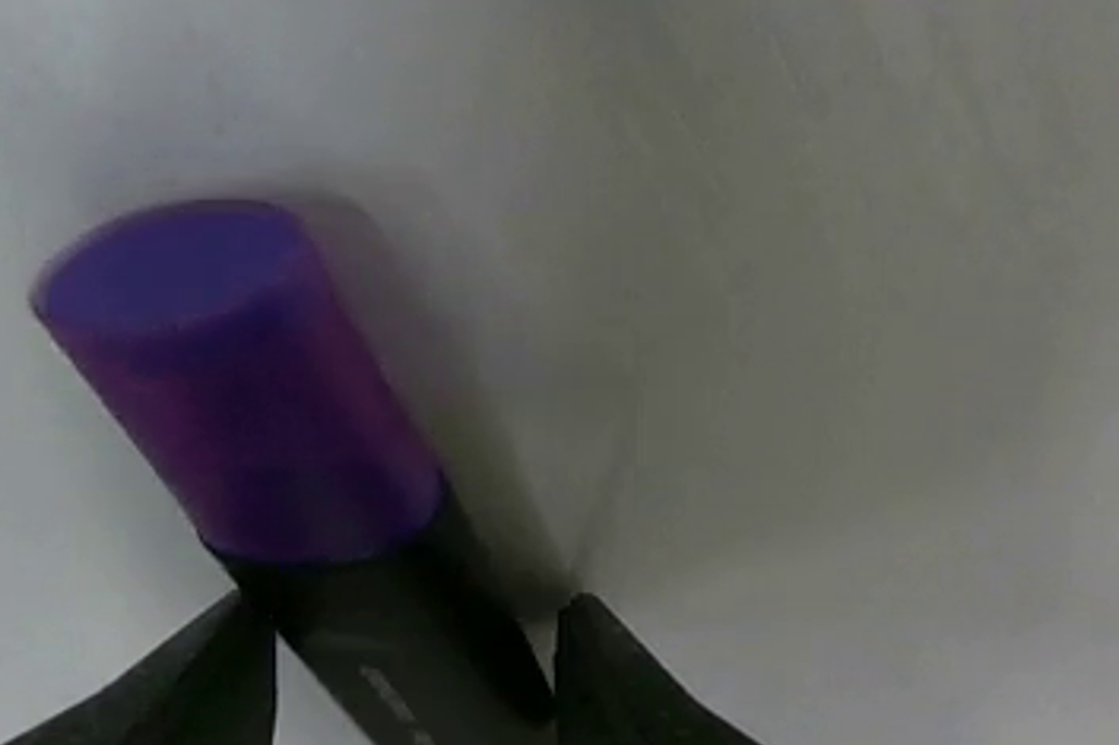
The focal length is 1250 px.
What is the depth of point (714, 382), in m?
0.12
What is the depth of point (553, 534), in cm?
13.8
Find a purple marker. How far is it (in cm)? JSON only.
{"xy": [201, 321], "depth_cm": 9.8}
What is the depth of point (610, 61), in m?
0.10
